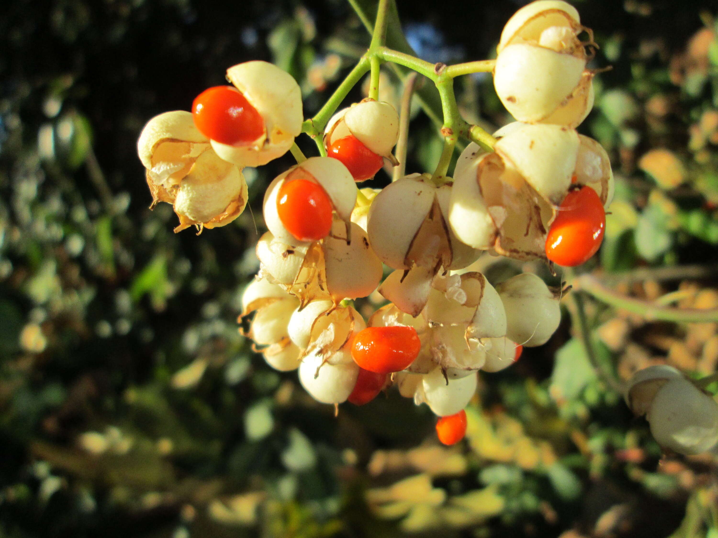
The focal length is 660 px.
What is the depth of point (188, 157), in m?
0.054
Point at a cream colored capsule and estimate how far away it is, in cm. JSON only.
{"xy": [470, 202], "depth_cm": 4.6}
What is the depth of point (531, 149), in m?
0.045
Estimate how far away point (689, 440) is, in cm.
6.5
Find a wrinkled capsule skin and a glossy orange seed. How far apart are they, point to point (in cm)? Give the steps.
Wrinkled capsule skin: at (190, 172), depth ≈ 5.3 cm
Glossy orange seed: at (576, 228), depth ≈ 4.5 cm
Offset across the image ≈ 2.9 cm
Depth offset = 5.3 - 4.5 = 0.8 cm
Straight-line distance = sqrt(offset across the image^2 + depth offset^2) = sqrt(2.9^2 + 0.8^2) = 3.0 cm
